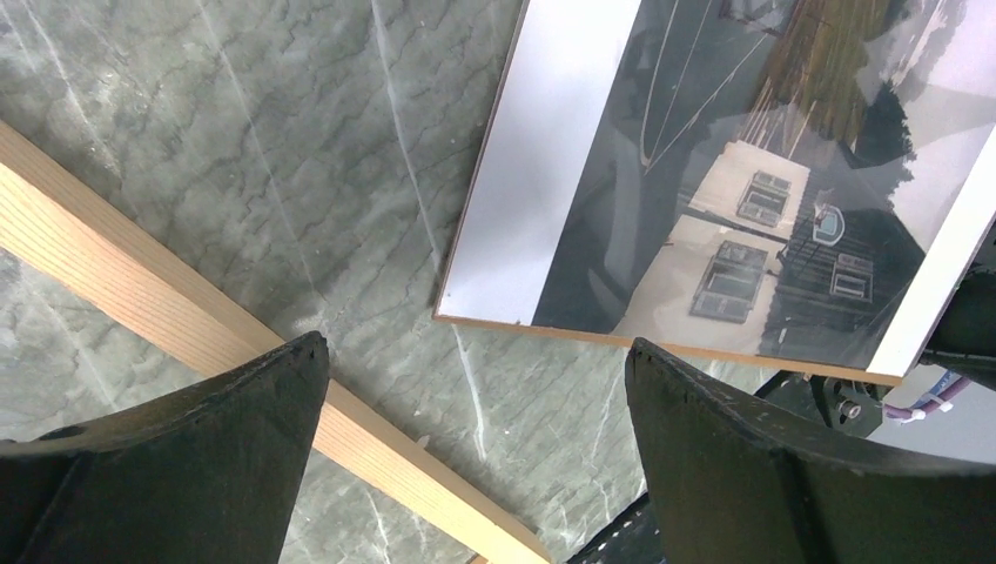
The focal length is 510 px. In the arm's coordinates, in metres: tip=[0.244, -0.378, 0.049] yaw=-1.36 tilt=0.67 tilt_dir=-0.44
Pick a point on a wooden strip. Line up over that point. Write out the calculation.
Wooden strip: at (71, 235)
Going straight down, the gripper lands at: (438, 303)
Error right in the picture ≈ -0.092 m
Error up in the picture ≈ 0.039 m
Picture right, in the arm's axes = (cos(yaw), sin(yaw)) = (cos(-1.36), sin(-1.36)) = (0.209, -0.978)
Picture up, in the arm's axes = (-sin(yaw), cos(yaw)) = (0.978, 0.209)
Move = error right × picture right + error up × picture up = -0.092 × (0.209, -0.978) + 0.039 × (0.978, 0.209) = (0.019, 0.098) m
New position = tip + move = (0.244, -0.378) + (0.019, 0.098) = (0.263, -0.280) m
Length of the move = √(0.019² + 0.098²) = 0.100 m
Lined up before the move (within 0.02 m)? 0.100 ≥ 0.02, so no
